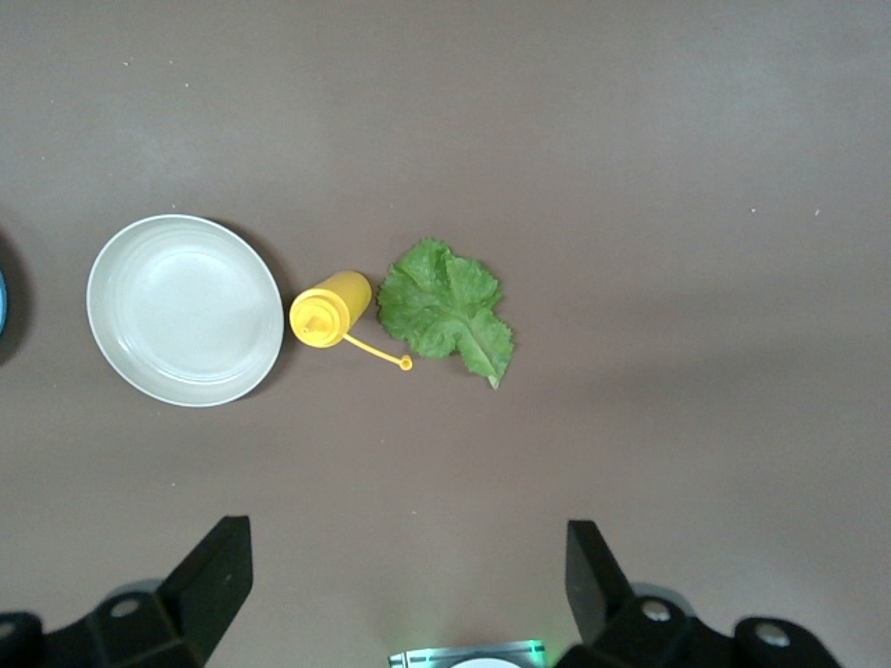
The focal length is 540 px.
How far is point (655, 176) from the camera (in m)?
0.53
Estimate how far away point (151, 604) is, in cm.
10.9
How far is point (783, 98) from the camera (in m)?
0.51
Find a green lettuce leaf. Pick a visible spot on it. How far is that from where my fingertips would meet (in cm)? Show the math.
Where the fingertips would meet: pixel (413, 532), depth ≈ 16.4 cm
Green lettuce leaf: pixel (437, 295), depth ≈ 54.5 cm
Forward = object depth - fingertip depth = 54.5 - 16.4 = 38.1 cm
Right of the fingertips ≈ 0.0 cm
Down from the fingertips ≈ -10.1 cm
Distance = sqrt(forward^2 + right^2 + down^2) = sqrt(38.1^2 + 0.0^2 + (-10.1)^2) = 39.4 cm
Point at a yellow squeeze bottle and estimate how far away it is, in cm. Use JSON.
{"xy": [323, 313], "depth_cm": 41.0}
